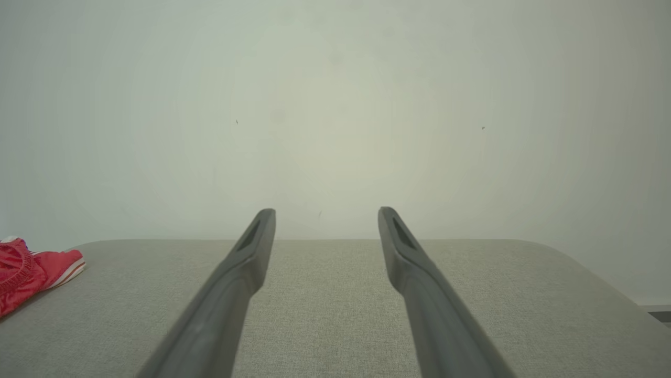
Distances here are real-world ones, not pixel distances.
| spatial distance point 551,293 to point 477,161 | 34 cm |
| deeper of point 376,13 and point 551,293 | Point 376,13 |
| measured depth of point 477,161 | 59 cm |
| distance from point 376,13 to point 343,267 | 53 cm |
| point 343,299 vs point 363,33 farther | Point 363,33 |
| nearer the camera, point 343,267 or point 150,68 | Point 343,267 |
| real distance point 150,68 to point 363,33 | 53 cm |
